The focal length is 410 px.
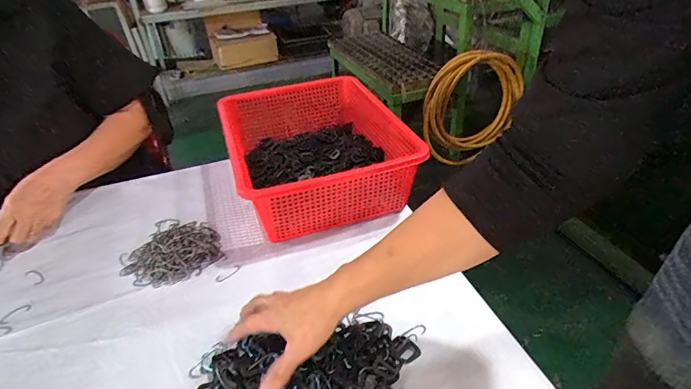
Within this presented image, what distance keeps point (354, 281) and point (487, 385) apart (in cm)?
19.0

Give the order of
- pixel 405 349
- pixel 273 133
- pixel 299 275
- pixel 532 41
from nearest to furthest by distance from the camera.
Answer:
pixel 405 349 → pixel 299 275 → pixel 273 133 → pixel 532 41

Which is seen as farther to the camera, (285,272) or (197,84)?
(197,84)

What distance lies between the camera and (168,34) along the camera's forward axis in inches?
90.56

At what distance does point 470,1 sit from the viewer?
1234 millimetres

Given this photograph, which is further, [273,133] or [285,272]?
[273,133]

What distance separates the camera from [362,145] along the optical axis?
747mm

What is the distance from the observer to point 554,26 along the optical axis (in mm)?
1258

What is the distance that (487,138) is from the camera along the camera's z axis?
1453mm

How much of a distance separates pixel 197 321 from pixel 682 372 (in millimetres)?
540

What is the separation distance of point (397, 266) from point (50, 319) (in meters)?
0.44

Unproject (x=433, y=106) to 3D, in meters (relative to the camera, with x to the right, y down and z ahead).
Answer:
(0.286, -0.286, 1.347)

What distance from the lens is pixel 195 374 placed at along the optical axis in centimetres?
44.6

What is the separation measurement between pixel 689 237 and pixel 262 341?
0.45 metres

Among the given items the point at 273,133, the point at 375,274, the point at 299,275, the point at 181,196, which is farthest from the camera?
the point at 273,133

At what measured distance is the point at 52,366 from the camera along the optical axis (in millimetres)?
458

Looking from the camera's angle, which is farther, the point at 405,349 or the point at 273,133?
the point at 273,133

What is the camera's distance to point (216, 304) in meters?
0.53

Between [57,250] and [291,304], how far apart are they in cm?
42.5

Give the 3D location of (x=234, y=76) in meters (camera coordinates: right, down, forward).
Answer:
(-0.654, -0.694, 2.439)

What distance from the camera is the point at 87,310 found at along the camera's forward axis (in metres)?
0.52

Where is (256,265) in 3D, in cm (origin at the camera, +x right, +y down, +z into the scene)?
(-12.4, 9.9, 57.8)

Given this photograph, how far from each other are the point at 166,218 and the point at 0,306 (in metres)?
0.24
